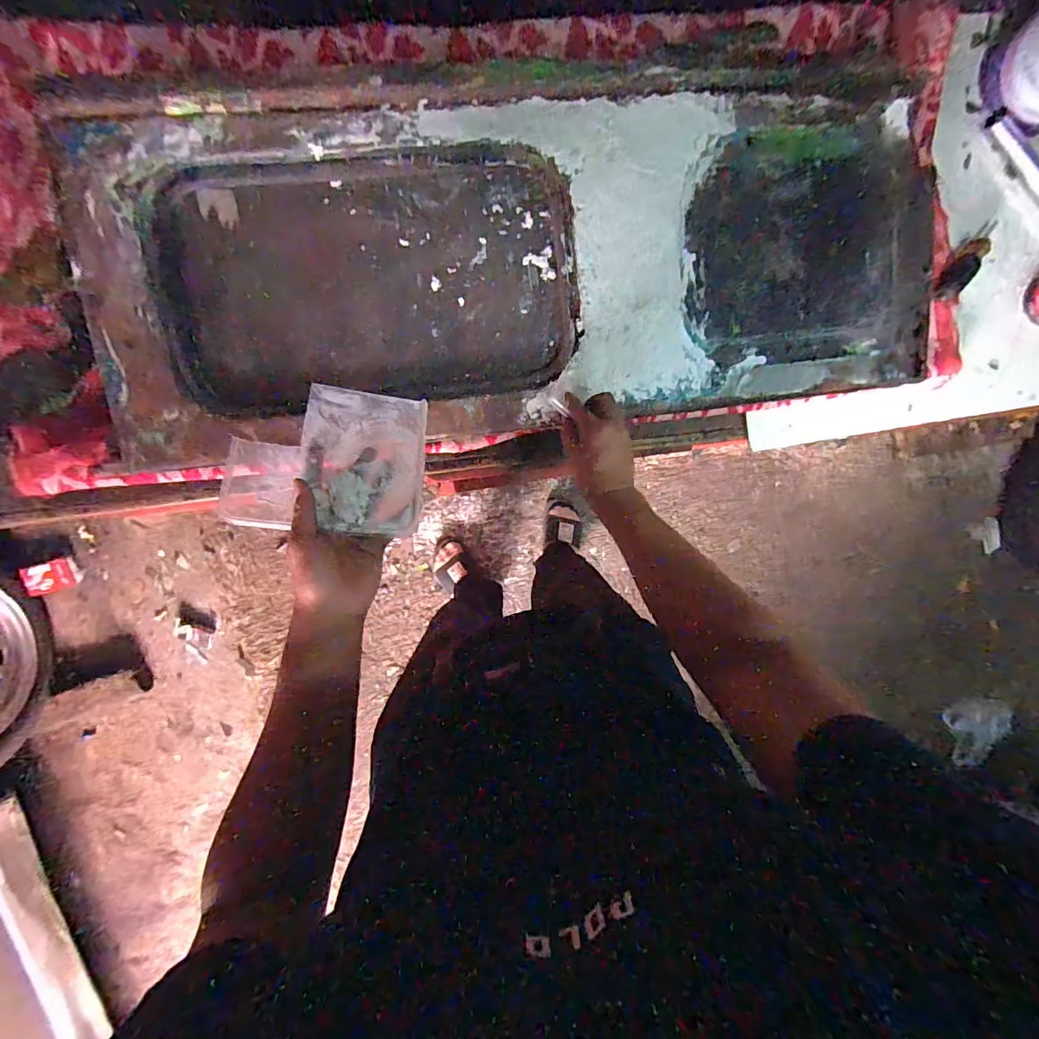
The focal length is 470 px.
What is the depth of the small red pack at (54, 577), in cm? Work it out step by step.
Edge pixels: (22, 585), (80, 569)
Real size ≈ 16.3 cm
Size in pixels = √((80 - 22)² + (585 - 569)²) = 60 px
Depth = focal length · real size / size in pixels = 470 · 16.3 / 60 = 127.7 cm
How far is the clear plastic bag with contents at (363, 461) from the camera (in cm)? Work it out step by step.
Edge pixels: (361, 391), (361, 536)
Real size ≈ 13.9 cm
Size in pixels = 536 - 391 = 145 px
Depth = focal length · real size / size in pixels = 470 · 13.9 / 145 = 45.1 cm
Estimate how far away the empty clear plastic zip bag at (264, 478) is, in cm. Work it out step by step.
Edge pixels: (267, 443), (250, 528)
Real size ≈ 7.6 cm
Size in pixels = √((267 - 250)² + (528 - 443)²) = 87 px
Depth = focal length · real size / size in pixels = 470 · 7.6 / 87 = 41.1 cm
